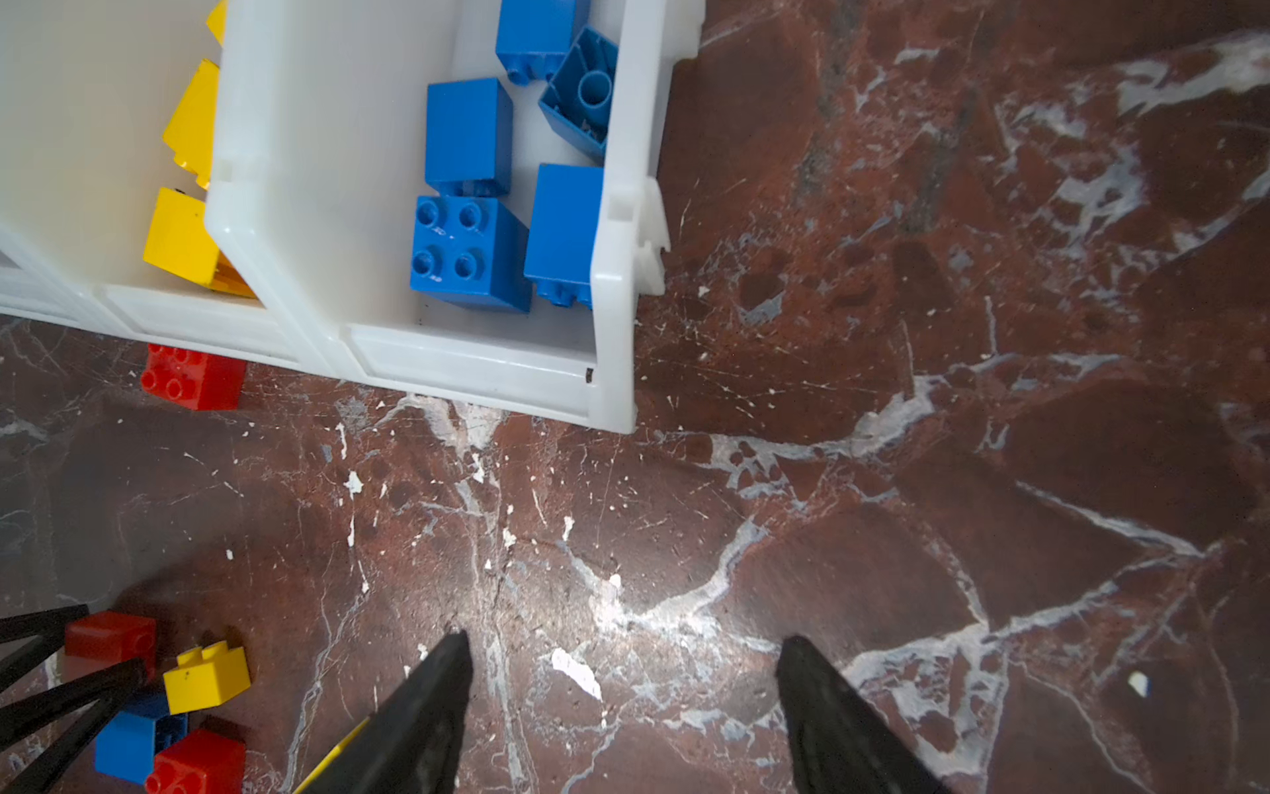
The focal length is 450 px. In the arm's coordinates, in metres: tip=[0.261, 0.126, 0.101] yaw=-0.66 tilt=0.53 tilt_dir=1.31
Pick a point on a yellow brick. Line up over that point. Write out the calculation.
Yellow brick: pixel (209, 676)
Going straight down, the gripper lands at: (664, 532)
Gap right in the picture ≈ -0.217 m
Gap up in the picture ≈ -0.072 m
Picture right, in the arm's axes = (cos(yaw), sin(yaw)) = (cos(-0.66), sin(-0.66)) = (0.790, -0.613)
Picture up, in the arm's axes = (-sin(yaw), cos(yaw)) = (0.613, 0.790)
Move = gap right × picture right + gap up × picture up = -0.217 × (0.790, -0.613) + (-0.072) × (0.613, 0.790) = (-0.216, 0.076) m
New position = tip + move = (0.261, 0.126) + (-0.216, 0.076) = (0.045, 0.202) m
Distance to move = √((-0.216)² + 0.076²) = 0.229 m
Lined up before the move (within 0.02 m)? 0.229 ≥ 0.02, so no
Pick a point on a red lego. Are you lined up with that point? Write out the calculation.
Red lego: pixel (192, 378)
Going straight down, the gripper lands at: (664, 532)
Gap right in the picture ≈ -0.222 m
Gap up in the picture ≈ 0.062 m
Picture right, in the arm's axes = (cos(yaw), sin(yaw)) = (cos(-0.66), sin(-0.66)) = (0.790, -0.613)
Picture up, in the arm's axes = (-sin(yaw), cos(yaw)) = (0.613, 0.790)
Move = gap right × picture right + gap up × picture up = -0.222 × (0.790, -0.613) + 0.062 × (0.613, 0.790) = (-0.137, 0.185) m
New position = tip + move = (0.261, 0.126) + (-0.137, 0.185) = (0.124, 0.311) m
Distance to move = √((-0.137)² + 0.185²) = 0.230 m
Lined up (within 0.02 m)? 0.230 ≥ 0.02, so no
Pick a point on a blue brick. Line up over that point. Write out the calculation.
Blue brick: pixel (469, 108)
Going straight down, the gripper lands at: (664, 532)
Gap right in the picture ≈ -0.076 m
Gap up in the picture ≈ 0.162 m
Picture right, in the arm's axes = (cos(yaw), sin(yaw)) = (cos(-0.66), sin(-0.66)) = (0.790, -0.613)
Picture up, in the arm's axes = (-sin(yaw), cos(yaw)) = (0.613, 0.790)
Move = gap right × picture right + gap up × picture up = -0.076 × (0.790, -0.613) + 0.162 × (0.613, 0.790) = (0.039, 0.175) m
New position = tip + move = (0.261, 0.126) + (0.039, 0.175) = (0.300, 0.301) m
Distance to move = √(0.039² + 0.175²) = 0.179 m
Lined up before the move (within 0.02 m)? 0.179 ≥ 0.02, so no
